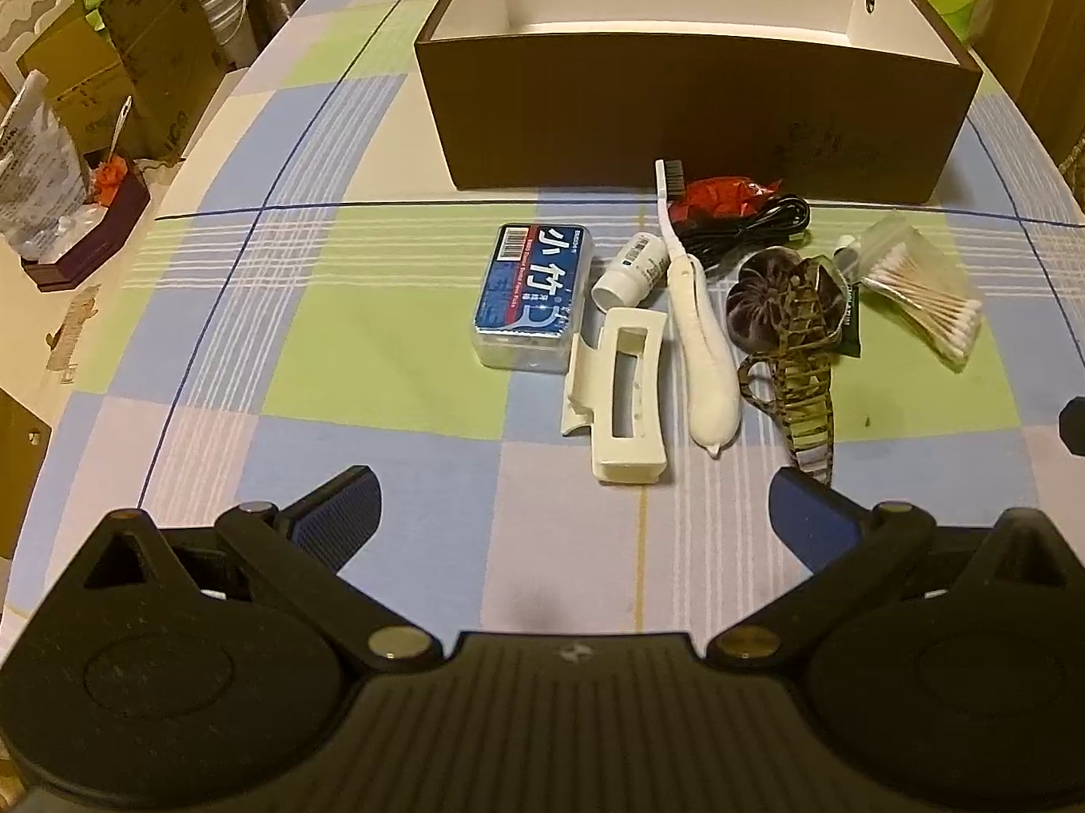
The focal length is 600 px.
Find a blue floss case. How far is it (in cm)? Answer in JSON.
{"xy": [529, 299], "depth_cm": 31.6}
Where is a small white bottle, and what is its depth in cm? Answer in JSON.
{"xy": [631, 271], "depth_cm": 32.6}
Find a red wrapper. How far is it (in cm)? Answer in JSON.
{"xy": [719, 195], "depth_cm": 34.1}
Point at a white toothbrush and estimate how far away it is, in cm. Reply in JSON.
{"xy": [699, 339], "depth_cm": 30.5}
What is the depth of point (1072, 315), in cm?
30.2
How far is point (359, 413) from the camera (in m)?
0.34
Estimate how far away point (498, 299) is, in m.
0.32
